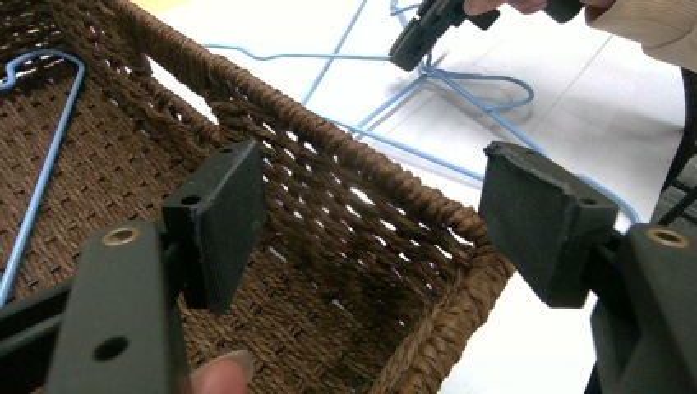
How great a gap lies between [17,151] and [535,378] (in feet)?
1.216

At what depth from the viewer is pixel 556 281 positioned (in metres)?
0.082

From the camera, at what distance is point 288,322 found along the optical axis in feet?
0.653

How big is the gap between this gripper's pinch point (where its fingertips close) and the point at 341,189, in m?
0.038

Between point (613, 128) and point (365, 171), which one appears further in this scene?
point (613, 128)

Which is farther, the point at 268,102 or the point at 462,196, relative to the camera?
the point at 462,196

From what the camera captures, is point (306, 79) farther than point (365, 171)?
Yes

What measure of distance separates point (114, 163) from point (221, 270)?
8.94 inches

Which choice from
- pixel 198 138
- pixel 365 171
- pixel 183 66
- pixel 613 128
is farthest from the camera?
pixel 613 128

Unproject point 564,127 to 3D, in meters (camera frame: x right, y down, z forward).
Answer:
(0.200, -0.065, 0.329)

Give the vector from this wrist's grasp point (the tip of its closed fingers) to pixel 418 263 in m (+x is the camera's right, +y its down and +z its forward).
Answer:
(0.022, 0.030, 0.029)

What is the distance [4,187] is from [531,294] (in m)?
0.352

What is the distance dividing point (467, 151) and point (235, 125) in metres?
0.198

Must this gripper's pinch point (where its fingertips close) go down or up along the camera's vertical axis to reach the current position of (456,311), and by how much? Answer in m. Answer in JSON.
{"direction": "down", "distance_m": 0.034}

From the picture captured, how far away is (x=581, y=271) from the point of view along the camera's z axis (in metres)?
0.081

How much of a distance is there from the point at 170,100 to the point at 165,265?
18.6cm

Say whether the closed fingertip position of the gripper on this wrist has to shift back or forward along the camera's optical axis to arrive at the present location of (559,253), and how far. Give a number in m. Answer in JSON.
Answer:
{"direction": "back", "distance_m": 0.028}

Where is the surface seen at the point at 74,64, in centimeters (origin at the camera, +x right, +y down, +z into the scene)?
(-24.0, -11.6, 31.0)

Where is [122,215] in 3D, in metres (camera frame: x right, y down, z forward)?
(-0.147, 0.012, 0.231)

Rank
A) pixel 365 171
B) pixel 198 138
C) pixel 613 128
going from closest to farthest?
1. pixel 365 171
2. pixel 198 138
3. pixel 613 128

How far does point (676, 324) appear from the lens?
52 millimetres

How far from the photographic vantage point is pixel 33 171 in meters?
0.246

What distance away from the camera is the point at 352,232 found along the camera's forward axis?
0.508 feet

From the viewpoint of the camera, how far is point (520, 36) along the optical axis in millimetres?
424

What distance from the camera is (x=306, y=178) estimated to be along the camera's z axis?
0.159 m

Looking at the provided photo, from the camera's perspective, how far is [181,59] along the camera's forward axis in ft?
0.578

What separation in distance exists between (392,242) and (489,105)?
247mm
